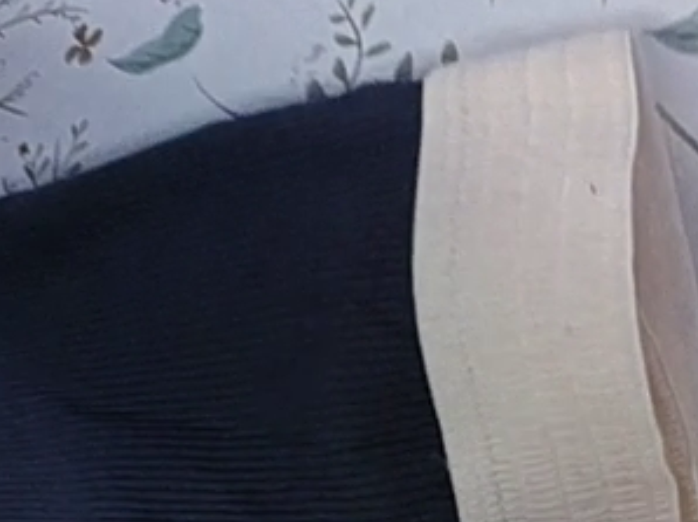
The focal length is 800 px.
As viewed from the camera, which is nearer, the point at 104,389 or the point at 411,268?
the point at 411,268

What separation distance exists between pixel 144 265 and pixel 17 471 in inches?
2.19

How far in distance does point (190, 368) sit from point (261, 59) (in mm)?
70

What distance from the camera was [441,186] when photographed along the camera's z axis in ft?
0.45

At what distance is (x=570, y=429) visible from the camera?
119 mm

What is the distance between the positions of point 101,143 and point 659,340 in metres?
0.14

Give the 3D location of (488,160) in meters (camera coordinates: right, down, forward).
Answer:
(0.023, -0.017, 0.133)

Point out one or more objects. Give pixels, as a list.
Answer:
- cream band (553,424)

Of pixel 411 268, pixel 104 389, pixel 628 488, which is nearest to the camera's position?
pixel 628 488

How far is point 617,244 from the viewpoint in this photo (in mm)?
120

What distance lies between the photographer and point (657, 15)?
5.39 inches

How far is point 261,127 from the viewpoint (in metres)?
0.15

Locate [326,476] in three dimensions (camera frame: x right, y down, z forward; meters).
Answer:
(-0.004, 0.038, 0.136)

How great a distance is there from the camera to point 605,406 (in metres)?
0.12

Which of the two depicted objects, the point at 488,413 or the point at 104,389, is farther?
the point at 104,389

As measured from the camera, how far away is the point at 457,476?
125mm

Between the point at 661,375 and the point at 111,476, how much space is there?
0.11m

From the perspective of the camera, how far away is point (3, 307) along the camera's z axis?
0.17 meters
